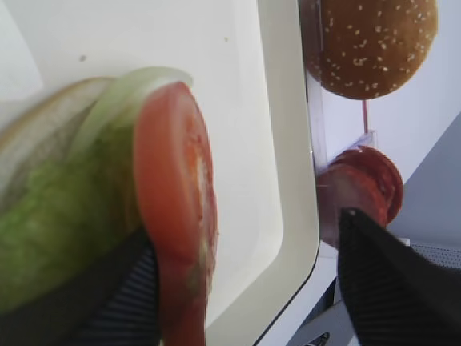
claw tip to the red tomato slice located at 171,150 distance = 0.042 m.
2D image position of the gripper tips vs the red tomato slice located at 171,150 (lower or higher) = Lower.
